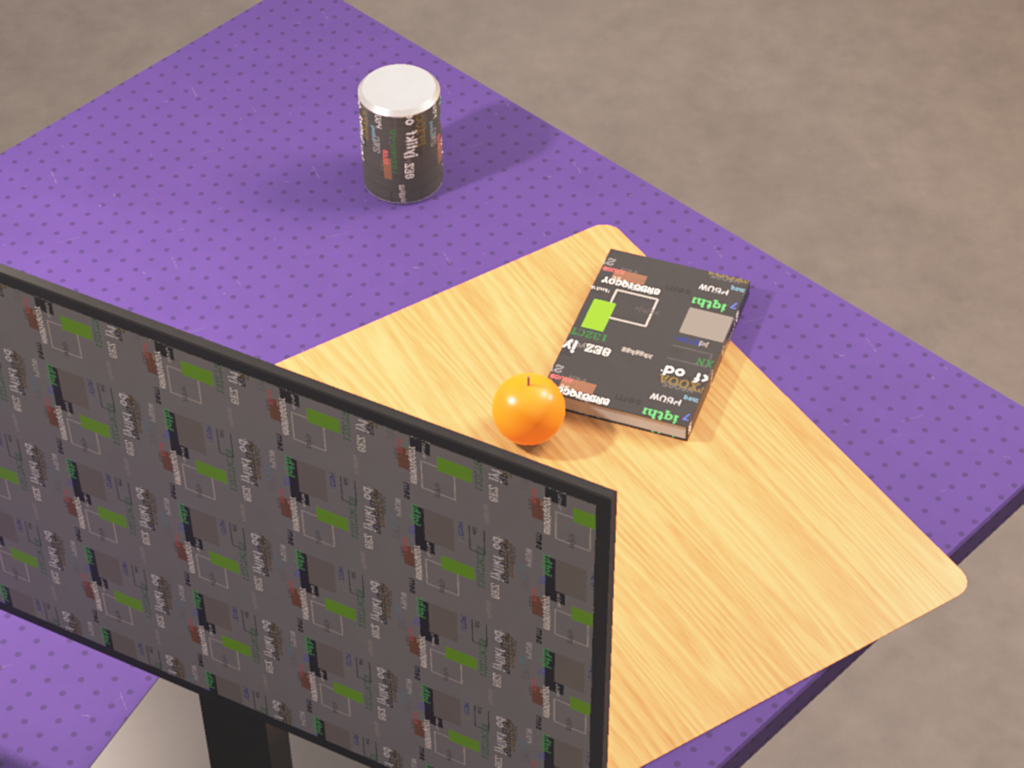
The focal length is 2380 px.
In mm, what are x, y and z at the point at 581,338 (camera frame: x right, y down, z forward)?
(60, -39, 2036)

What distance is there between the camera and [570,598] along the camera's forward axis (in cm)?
137.1

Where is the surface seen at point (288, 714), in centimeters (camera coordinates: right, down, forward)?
(-15.1, 22.4, 160.8)

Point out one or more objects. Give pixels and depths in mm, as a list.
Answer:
- book (648, 343): 2031 mm

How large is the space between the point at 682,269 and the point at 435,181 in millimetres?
253

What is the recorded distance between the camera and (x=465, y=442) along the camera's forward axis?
4.349ft

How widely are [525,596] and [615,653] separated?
0.441 meters

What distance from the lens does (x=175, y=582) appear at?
1.564 meters

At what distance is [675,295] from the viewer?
6.801 feet

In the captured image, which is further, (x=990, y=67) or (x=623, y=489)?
(x=990, y=67)

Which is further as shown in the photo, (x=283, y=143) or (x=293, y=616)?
(x=283, y=143)

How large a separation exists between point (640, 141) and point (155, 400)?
2303mm

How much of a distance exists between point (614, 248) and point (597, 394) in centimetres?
20.3

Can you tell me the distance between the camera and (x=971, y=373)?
3.310 meters

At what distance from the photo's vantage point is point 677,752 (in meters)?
1.754

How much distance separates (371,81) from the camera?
2.140m

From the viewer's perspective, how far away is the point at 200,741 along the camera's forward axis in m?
1.752

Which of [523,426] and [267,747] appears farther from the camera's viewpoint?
[523,426]
